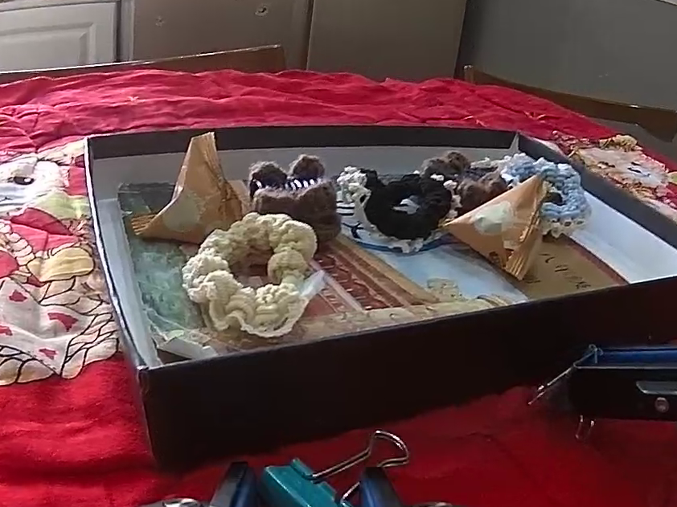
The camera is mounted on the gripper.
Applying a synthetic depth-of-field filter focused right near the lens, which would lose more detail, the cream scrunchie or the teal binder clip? The cream scrunchie
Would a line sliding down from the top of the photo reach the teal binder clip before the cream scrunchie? No
